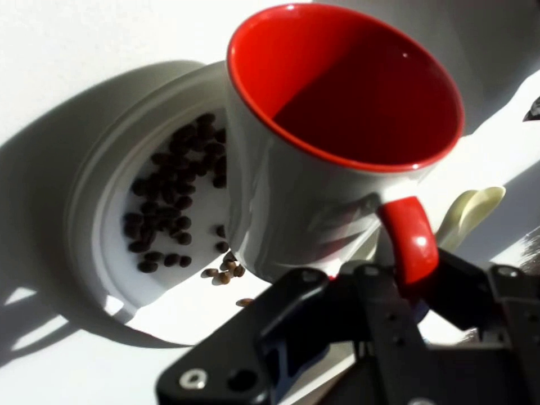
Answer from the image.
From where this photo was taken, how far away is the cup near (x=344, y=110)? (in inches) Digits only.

7.1

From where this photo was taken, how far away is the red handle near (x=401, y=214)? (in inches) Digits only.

5.1

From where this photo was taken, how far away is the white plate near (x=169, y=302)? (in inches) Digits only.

11.9

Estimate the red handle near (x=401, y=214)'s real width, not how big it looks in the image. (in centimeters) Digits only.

1.4

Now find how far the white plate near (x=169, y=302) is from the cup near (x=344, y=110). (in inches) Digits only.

8.1

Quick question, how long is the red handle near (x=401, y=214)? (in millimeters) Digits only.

26

